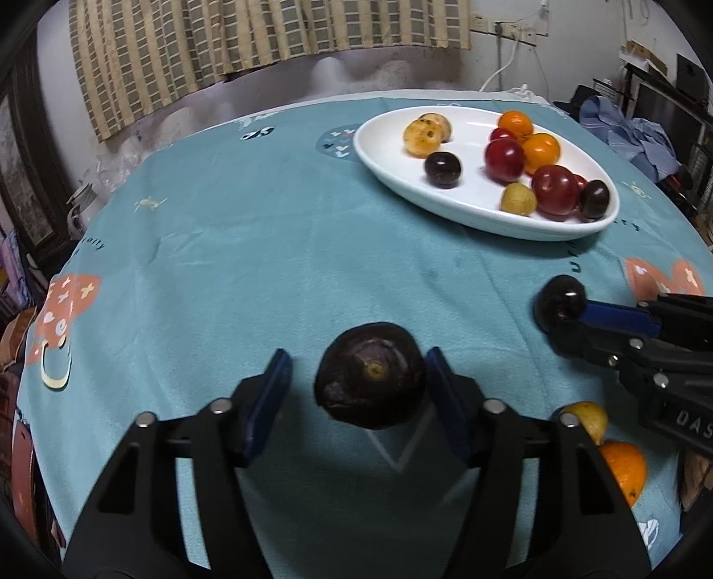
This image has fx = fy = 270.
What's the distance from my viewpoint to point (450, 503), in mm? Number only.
78
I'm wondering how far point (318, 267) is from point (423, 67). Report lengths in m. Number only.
1.010
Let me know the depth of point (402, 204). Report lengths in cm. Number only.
19.5
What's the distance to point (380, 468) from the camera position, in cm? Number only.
9.2
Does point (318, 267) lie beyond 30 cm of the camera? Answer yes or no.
no
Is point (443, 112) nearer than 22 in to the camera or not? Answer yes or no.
yes
